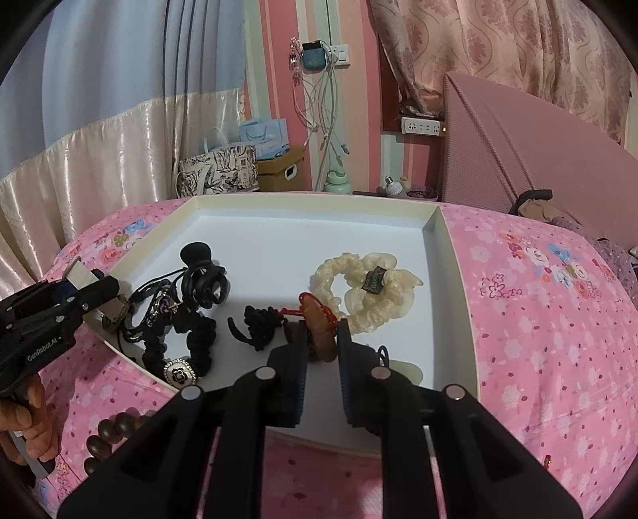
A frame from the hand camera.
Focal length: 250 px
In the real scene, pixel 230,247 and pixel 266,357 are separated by 150 mm, point to point.
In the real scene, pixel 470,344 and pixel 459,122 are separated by 808 mm, point to point.
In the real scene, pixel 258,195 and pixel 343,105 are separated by 716 mm, point to point.
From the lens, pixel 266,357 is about 157 mm away.
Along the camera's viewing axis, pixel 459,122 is 621 mm out.
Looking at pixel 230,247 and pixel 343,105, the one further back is pixel 343,105.
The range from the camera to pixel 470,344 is 117 mm.
